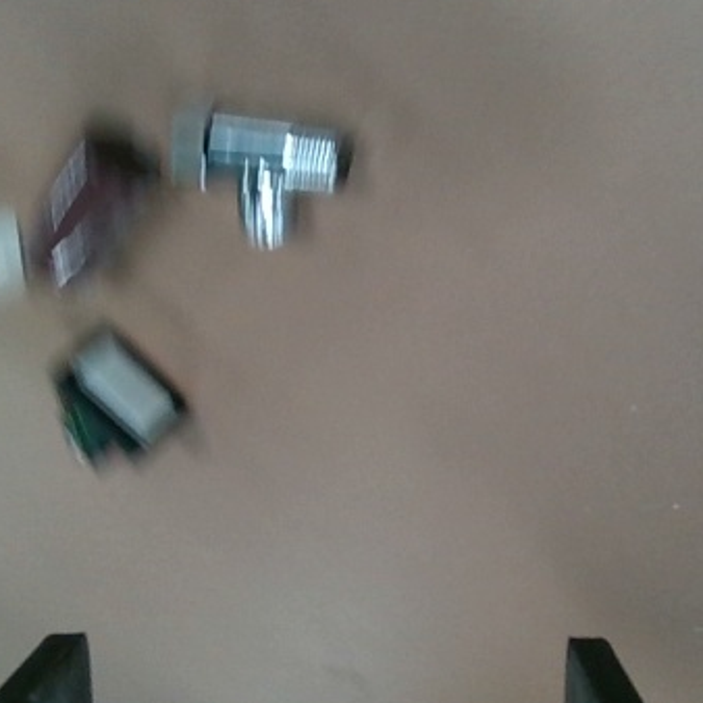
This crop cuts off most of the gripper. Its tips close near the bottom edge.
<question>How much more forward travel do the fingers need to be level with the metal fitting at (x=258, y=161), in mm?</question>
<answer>103 mm</answer>
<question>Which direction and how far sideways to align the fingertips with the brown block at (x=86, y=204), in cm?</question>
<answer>left 9 cm</answer>
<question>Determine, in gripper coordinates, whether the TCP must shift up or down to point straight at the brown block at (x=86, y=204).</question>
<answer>up</answer>
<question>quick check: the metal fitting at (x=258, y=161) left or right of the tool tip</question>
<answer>left</answer>
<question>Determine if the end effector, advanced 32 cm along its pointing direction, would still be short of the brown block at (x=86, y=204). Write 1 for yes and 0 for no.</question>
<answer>0</answer>
